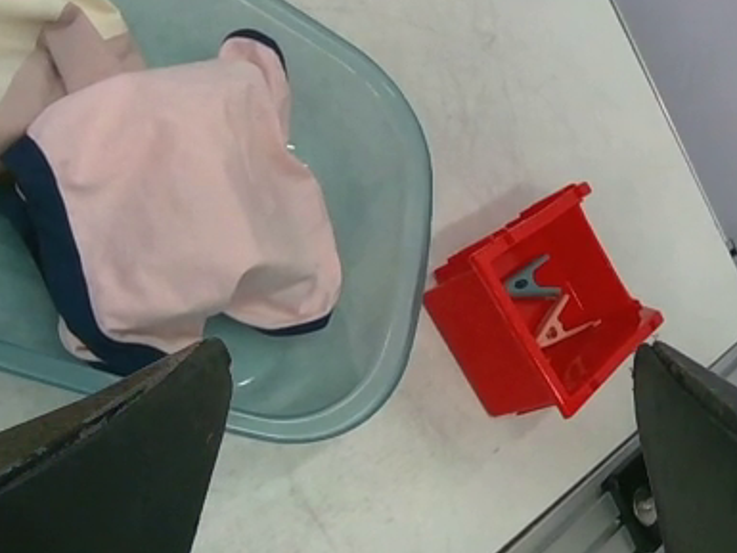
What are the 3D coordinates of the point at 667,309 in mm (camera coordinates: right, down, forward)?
(282, 31, 683)

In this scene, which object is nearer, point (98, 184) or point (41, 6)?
point (98, 184)

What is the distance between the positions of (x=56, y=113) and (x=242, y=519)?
22.5cm

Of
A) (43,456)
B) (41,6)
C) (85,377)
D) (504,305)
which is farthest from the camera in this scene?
(504,305)

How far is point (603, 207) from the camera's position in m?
0.675

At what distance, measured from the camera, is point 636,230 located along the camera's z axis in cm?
69.3

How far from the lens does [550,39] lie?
70.6cm

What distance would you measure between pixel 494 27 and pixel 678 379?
0.600m

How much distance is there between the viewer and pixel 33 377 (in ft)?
0.972

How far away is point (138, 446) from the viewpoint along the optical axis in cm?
11.4

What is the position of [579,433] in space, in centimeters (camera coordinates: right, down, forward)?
(16.4, 12.2, 57.2)

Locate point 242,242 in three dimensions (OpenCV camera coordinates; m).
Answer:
(-0.059, -0.016, 0.367)

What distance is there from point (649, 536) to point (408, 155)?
35.9 centimetres

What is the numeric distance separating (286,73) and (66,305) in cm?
19.2

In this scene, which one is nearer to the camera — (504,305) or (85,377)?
(85,377)

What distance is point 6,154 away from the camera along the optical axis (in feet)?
1.131

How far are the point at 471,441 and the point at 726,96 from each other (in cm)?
53.0

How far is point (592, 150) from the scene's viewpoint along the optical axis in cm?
69.2

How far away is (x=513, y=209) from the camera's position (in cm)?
60.8

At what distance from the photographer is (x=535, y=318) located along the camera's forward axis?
0.567 metres

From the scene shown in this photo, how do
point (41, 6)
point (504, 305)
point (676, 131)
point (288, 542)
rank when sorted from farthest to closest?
1. point (676, 131)
2. point (504, 305)
3. point (288, 542)
4. point (41, 6)

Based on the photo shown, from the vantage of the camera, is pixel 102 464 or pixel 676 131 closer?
pixel 102 464

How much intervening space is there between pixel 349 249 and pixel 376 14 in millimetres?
222
